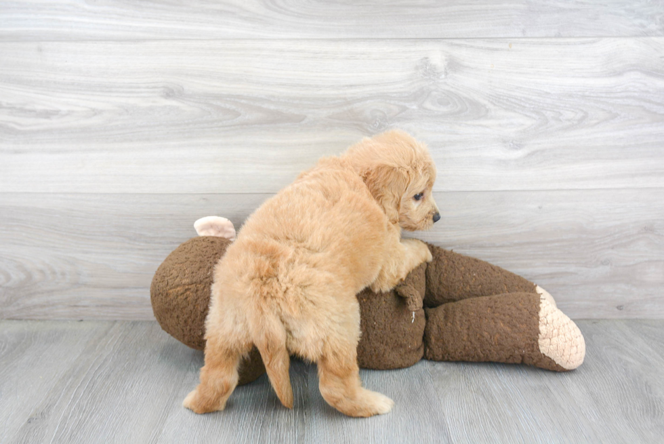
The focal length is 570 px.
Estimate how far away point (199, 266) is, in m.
0.716
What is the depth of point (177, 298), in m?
0.703
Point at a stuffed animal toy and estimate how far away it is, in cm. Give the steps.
Pixel: (398, 314)
Opposite edges: (150, 287), (581, 335)
Size in pixels = √((581 − 150)² + (335 − 287)²) = 434 px
True size ≈ 54.0 cm
Distance from the camera = focal length × true size / size in pixels = 570 × 54.0 / 434 = 70.9 cm
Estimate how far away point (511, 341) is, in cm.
69.5
